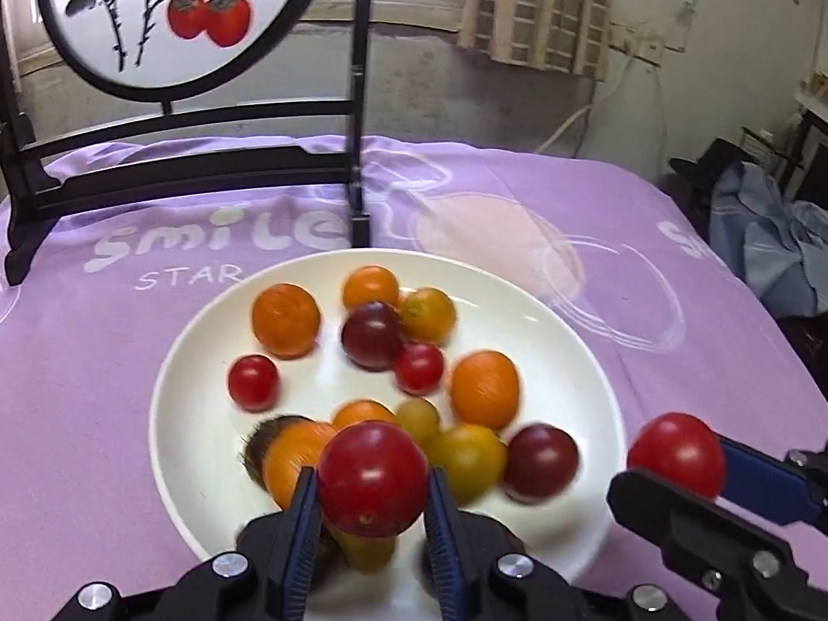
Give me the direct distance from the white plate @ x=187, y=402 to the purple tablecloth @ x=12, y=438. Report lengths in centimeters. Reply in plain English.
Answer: Measured in 3D, the distance from the white plate @ x=187, y=402 to the purple tablecloth @ x=12, y=438 is 13.4 centimeters.
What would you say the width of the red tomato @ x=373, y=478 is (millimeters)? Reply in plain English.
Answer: The red tomato @ x=373, y=478 measures 28 millimeters across.
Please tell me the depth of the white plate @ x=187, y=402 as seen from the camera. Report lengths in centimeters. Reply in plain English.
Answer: Seen from the camera, the white plate @ x=187, y=402 lies at a depth of 23.1 centimeters.
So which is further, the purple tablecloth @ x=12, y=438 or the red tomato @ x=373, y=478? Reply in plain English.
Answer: Of the purple tablecloth @ x=12, y=438 and the red tomato @ x=373, y=478, the one farther from the camera is the purple tablecloth.
